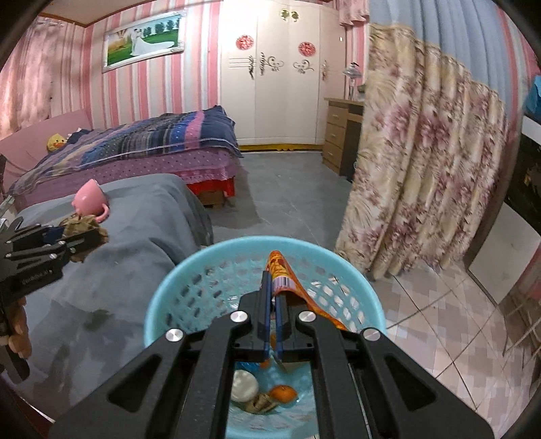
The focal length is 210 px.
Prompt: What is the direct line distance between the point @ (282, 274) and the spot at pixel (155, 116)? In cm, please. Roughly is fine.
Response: Somewhere around 325 cm.

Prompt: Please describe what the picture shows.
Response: A black gripper reaches over a light blue tub with some items in it, in a room with beds, curtains and a white wardrobe.

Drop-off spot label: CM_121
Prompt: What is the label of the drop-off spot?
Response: The drop-off spot is labelled CM_121.

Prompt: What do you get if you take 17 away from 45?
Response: Taking 17 away from 45 leaves 28.

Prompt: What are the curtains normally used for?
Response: Covering windows or doorways

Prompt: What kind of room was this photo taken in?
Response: It looks like a bedroom with a tiled floor.

